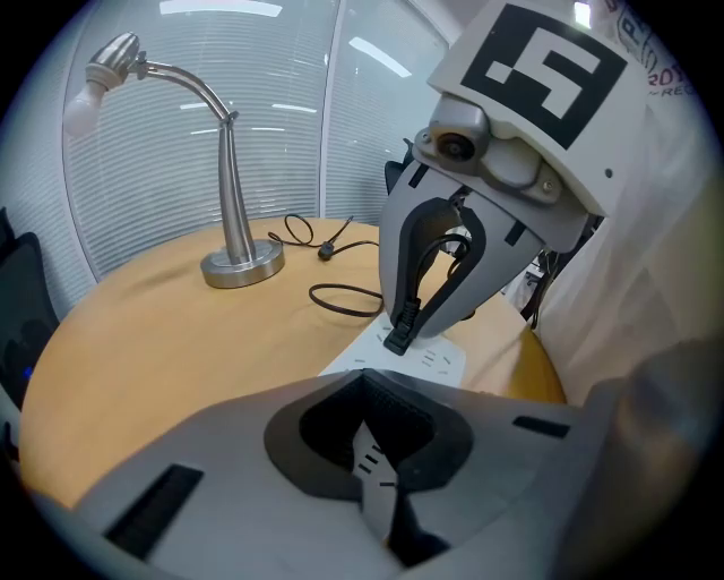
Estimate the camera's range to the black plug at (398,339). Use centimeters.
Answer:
12.4
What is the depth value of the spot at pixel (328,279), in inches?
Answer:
10.1
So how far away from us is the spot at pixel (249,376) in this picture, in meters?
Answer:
0.117
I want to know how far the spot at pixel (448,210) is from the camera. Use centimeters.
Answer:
9.3
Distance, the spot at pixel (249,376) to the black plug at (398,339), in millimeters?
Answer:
126
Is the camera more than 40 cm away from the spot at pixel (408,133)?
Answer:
yes
